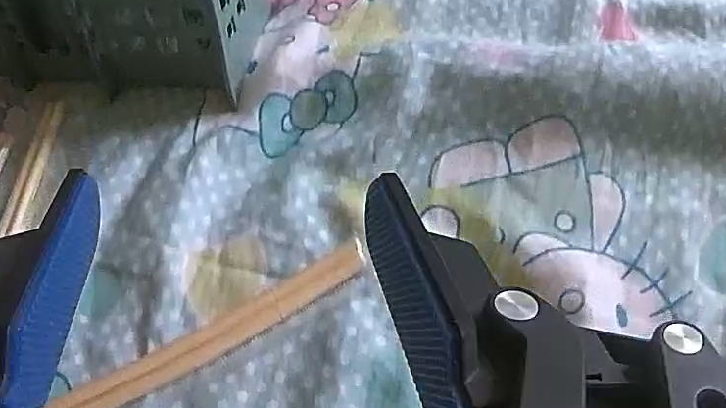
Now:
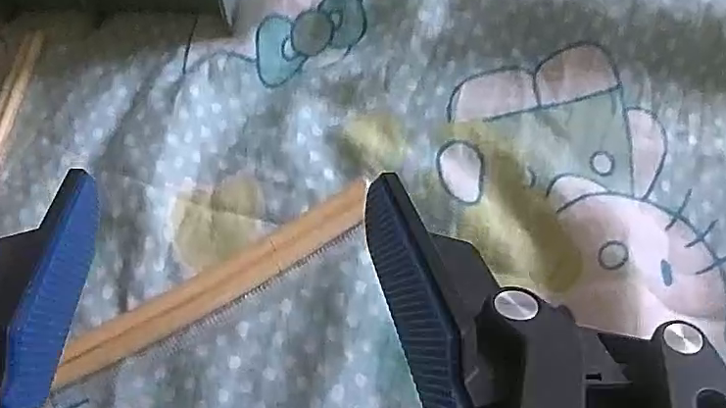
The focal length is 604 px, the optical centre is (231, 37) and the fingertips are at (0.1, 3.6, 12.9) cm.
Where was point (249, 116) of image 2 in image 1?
[253, 183]
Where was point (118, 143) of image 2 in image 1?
[136, 208]
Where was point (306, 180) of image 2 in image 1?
[304, 240]
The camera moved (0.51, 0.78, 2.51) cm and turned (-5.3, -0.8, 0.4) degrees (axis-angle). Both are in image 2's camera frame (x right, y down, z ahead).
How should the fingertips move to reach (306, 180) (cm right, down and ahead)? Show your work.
Match in image 1: (304, 240)
Lens distortion: small
Corrected for the turn = (304, 240) rotated by (5.3, 0.8, -0.4) degrees = (312, 179)
Parallax in x = 312 - 306 = 6 px, too small to triangulate
Depth by eye: about 16.8 cm
Right of the camera = (x - centre x) * depth / focal length = (306 - 231) * 16.8 / 604 = 2.1 cm
Down from the camera = (y - centre y) * depth / focal length = (180 - 37) * 16.8 / 604 = 4.0 cm
Offset = (right, down, depth) - fingertips = (2.1, 4.0, 16.8) - (0.1, 3.6, 12.9) = (2.0, 0.4, 3.9) cm
Between the fingers? no
